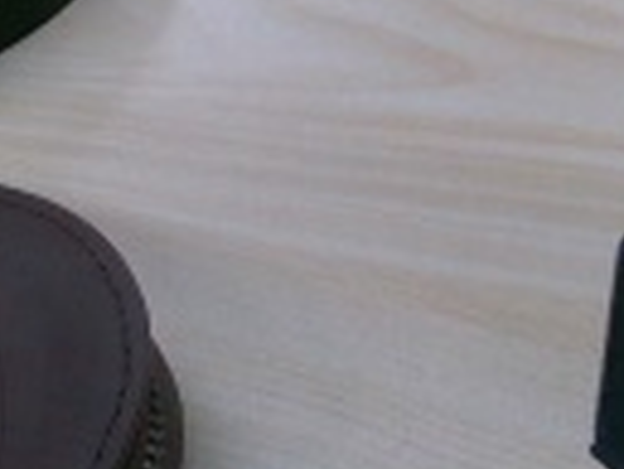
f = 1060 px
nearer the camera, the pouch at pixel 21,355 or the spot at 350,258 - the pouch at pixel 21,355
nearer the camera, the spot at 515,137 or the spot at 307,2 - the spot at 515,137
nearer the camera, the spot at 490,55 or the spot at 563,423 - the spot at 563,423
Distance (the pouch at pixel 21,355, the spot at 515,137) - 0.107 m
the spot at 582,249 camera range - 0.193 m
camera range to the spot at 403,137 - 0.214 m
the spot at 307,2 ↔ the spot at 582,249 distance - 0.089 m
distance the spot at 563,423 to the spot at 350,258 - 0.048 m
